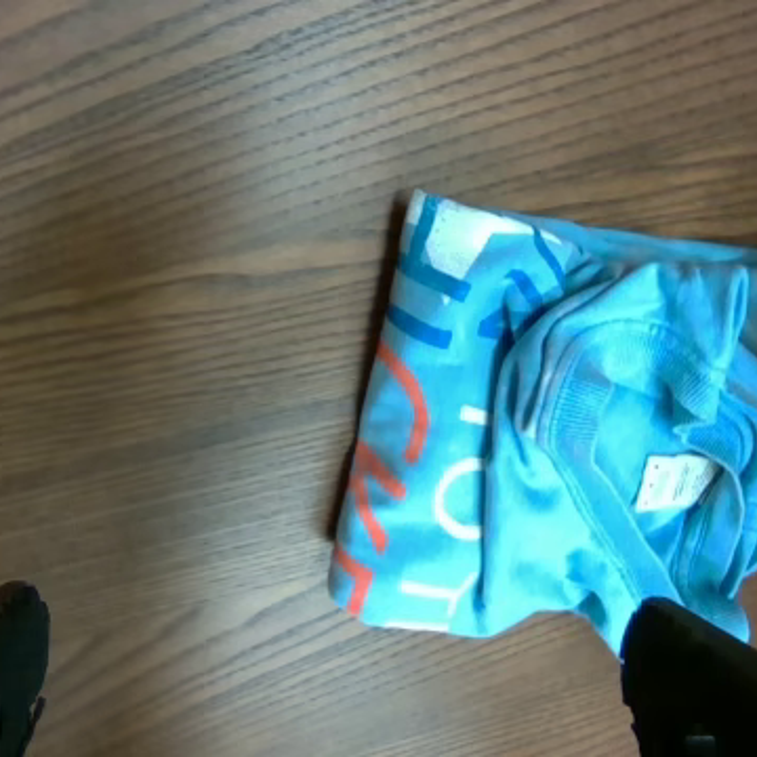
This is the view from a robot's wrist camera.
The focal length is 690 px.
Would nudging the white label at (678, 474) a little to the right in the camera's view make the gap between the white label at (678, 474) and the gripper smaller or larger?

larger

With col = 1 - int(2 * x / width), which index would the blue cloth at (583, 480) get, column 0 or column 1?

column 0

